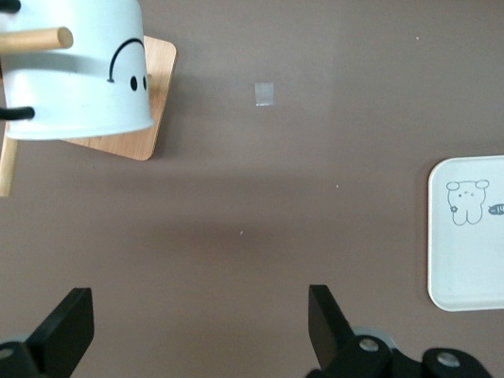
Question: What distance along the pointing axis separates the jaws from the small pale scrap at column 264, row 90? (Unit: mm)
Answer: Around 341 mm

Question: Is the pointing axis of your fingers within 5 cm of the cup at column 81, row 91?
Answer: No

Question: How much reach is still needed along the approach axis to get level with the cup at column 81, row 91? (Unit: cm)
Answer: Around 5.1 cm

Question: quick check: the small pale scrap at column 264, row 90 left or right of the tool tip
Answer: Right

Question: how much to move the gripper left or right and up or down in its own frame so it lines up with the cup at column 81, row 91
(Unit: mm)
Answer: Left: 71 mm, then up: 95 mm

